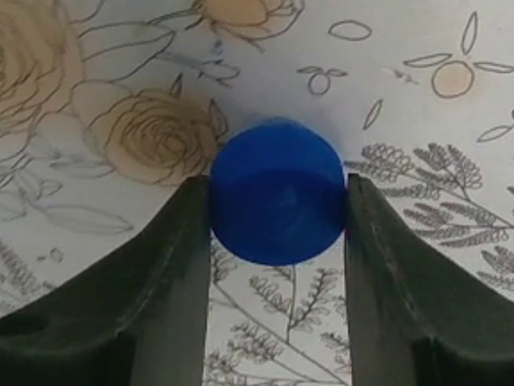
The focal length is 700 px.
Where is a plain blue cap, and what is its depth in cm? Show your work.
Position in the image: (277, 184)
Opposite edges: (277, 120), (277, 265)
Size in pixels = 265 - 120 = 145 px
Physical size: about 3.2 cm
Distance = focal length * physical size / size in pixels = 700 * 3.2 / 145 = 15.4 cm
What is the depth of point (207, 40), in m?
0.141
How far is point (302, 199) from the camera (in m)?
0.144
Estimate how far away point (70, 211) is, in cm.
16.6
